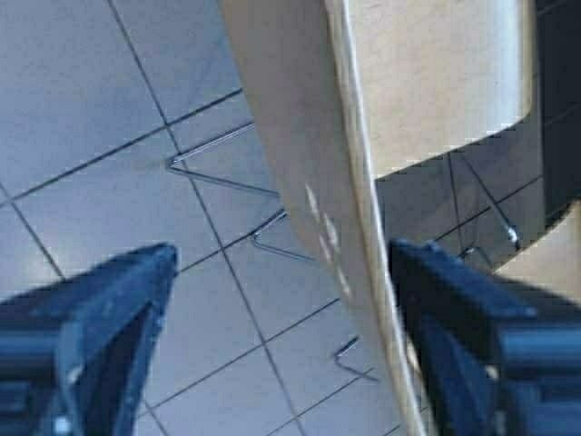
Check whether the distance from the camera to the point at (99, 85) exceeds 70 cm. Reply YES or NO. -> YES
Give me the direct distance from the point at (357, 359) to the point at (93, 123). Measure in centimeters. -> 85.3 cm
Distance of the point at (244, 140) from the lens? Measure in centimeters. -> 111.2 cm
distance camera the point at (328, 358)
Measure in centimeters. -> 144.5 cm
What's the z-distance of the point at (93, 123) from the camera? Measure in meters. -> 0.986 m
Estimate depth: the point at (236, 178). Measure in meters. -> 1.141 m
